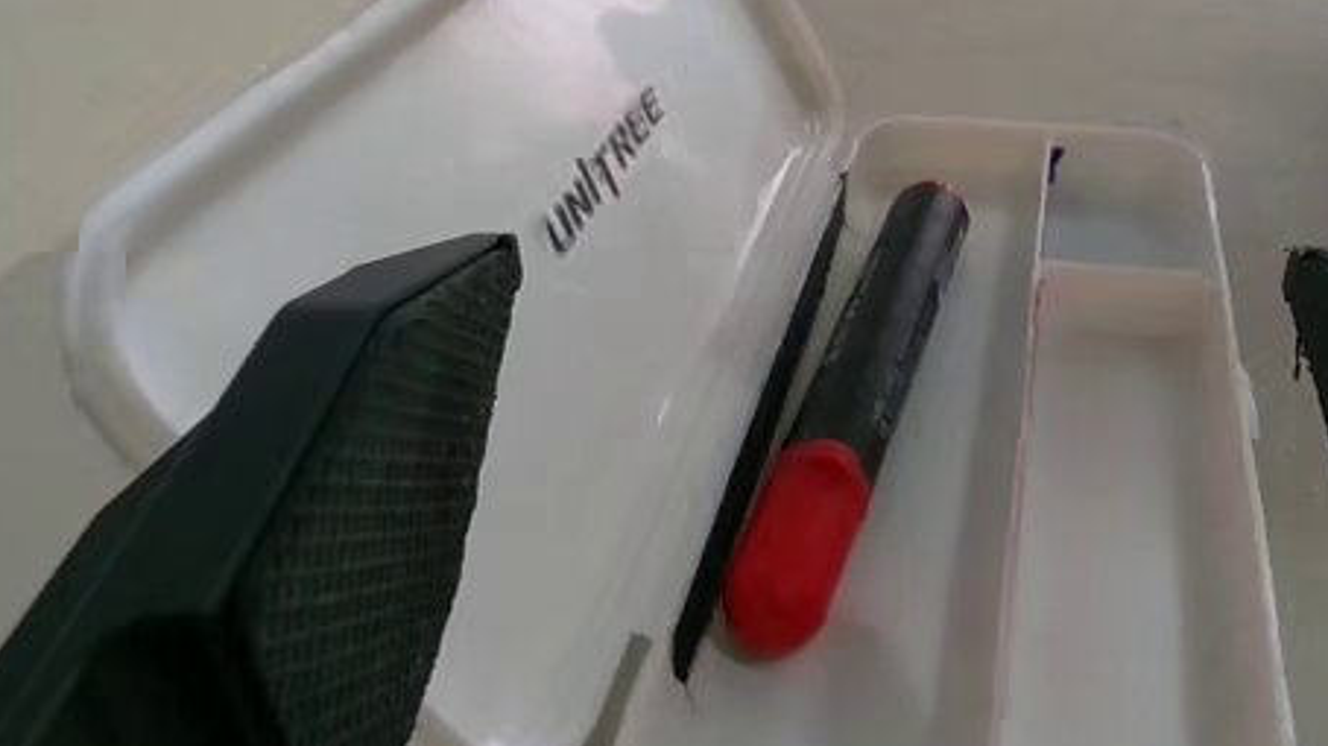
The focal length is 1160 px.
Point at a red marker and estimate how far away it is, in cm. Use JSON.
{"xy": [811, 504], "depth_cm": 18.3}
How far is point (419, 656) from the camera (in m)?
0.077
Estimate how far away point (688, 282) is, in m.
0.204
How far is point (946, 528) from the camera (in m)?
0.192
